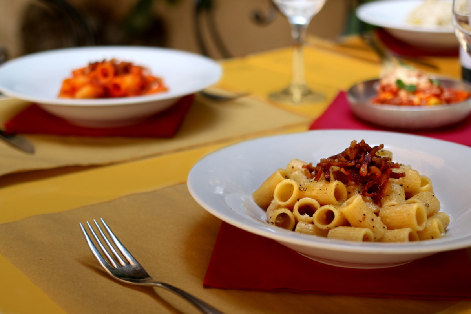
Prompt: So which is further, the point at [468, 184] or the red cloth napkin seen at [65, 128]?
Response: The red cloth napkin seen at [65, 128].

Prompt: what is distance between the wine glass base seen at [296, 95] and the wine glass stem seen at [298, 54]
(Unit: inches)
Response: Around 2.2 inches, point to point.

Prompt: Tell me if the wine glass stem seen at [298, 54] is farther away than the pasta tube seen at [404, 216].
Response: yes

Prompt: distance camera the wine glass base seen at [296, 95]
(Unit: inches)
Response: Close to 36.6 inches.

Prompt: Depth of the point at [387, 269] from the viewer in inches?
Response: About 21.5 inches.

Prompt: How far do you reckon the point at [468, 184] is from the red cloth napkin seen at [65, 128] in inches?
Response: ~17.1 inches

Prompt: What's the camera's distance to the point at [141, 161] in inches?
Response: Depth: 29.5 inches.

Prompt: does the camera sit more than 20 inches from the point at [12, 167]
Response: yes

